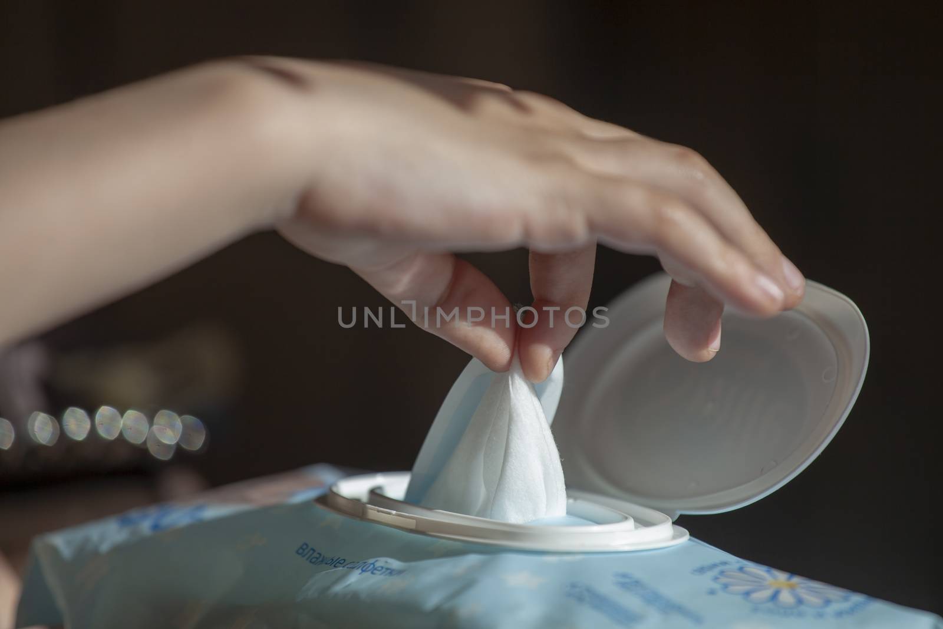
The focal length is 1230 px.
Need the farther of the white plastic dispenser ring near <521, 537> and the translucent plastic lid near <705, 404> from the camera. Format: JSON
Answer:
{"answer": "translucent plastic lid"}
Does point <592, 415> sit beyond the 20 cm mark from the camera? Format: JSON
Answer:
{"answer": true}
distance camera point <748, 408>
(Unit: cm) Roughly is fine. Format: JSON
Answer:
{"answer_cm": 34}
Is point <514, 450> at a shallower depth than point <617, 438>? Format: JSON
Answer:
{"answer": true}
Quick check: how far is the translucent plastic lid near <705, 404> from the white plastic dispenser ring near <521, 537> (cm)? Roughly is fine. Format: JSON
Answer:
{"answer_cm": 9}
